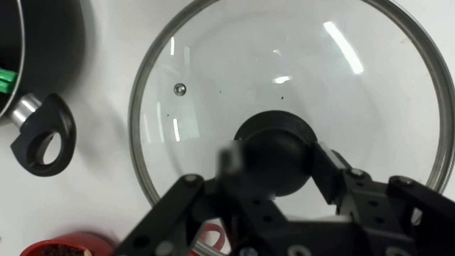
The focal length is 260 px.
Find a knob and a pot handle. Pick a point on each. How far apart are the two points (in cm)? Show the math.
Knob: pixel (277, 124), depth: about 16.2 cm
Pot handle: pixel (67, 139), depth: about 22.7 cm
Gap in the image plane: about 17.0 cm
Depth gap = 22.7 - 16.2 = 6.5 cm
Total distance = sqrt(gap in the image plane^2 + depth gap^2) = sqrt(17.0^2 + 6.5^2) = 18.2 cm
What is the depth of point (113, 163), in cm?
35.7
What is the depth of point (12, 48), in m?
0.319
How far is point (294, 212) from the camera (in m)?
0.348
